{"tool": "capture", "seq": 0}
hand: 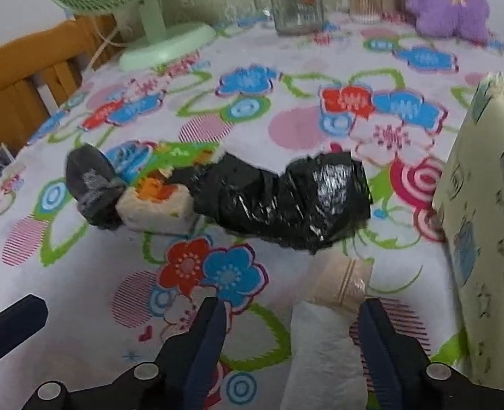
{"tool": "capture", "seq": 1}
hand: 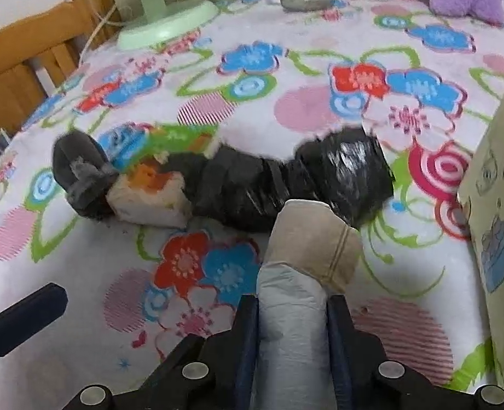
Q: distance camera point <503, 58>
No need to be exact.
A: The depth is 27 cm.
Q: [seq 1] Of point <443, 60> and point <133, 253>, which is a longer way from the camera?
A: point <443, 60>
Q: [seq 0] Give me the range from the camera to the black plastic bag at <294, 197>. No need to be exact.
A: About 18 cm.
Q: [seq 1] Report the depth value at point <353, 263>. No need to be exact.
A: Roughly 12 cm.
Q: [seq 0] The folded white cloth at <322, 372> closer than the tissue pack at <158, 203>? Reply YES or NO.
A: YES.
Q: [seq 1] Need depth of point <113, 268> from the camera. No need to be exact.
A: 19 cm from the camera.
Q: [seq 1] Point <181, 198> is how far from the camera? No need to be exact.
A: It's 18 cm away.
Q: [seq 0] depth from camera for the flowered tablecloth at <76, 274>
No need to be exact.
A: Depth: 21 cm.
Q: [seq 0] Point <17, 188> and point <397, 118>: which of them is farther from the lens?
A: It's point <17, 188>.
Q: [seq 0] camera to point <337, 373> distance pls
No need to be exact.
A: 12 cm, roughly.
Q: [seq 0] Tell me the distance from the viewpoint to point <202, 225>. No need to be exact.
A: 22 cm or so.
